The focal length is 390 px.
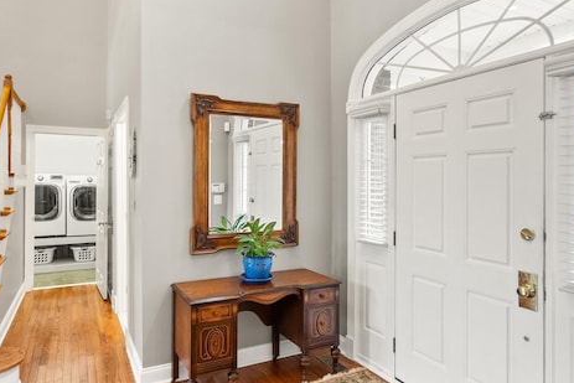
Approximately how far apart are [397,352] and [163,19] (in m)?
2.95

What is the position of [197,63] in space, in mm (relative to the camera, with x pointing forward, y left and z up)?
(2889, 684, 975)

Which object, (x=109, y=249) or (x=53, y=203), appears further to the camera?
(x=53, y=203)

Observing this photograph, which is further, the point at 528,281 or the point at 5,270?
the point at 5,270

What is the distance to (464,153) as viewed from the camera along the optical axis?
8.09 feet

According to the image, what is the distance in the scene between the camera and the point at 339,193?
3485 mm

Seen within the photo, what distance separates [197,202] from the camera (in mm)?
2902

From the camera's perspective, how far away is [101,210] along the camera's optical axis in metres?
4.93

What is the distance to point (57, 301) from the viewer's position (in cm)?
453

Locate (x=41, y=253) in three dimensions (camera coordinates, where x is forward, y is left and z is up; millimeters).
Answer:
(6054, 3998, -1011)

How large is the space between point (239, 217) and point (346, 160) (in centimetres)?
102

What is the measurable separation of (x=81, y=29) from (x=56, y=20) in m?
0.30

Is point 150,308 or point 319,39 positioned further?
point 319,39

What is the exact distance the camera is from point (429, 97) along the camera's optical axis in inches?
104

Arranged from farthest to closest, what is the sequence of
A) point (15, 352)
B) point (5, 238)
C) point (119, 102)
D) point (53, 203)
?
point (53, 203), point (119, 102), point (5, 238), point (15, 352)

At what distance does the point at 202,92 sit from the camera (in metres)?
2.91

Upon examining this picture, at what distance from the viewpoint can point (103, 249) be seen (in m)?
4.76

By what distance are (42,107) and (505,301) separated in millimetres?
5102

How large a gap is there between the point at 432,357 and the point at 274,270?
1256mm

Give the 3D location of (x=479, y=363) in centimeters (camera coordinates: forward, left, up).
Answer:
(244, -109, -99)

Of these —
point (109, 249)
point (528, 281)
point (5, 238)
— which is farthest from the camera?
point (109, 249)

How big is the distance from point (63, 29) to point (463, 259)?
5.12 meters

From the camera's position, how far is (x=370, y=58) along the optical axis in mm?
3069
